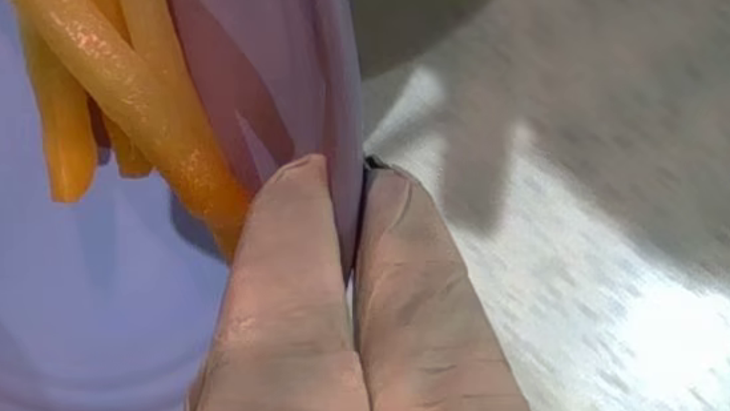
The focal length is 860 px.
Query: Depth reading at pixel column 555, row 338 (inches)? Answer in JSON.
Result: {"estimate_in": 8.8}
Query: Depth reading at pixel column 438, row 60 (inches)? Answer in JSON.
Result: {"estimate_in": 8.6}
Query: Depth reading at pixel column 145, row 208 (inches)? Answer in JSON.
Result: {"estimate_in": 6.4}
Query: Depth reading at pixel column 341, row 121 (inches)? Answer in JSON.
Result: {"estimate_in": 4.5}
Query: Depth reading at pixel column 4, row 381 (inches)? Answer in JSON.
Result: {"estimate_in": 7.3}
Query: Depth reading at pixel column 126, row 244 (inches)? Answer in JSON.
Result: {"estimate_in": 6.6}
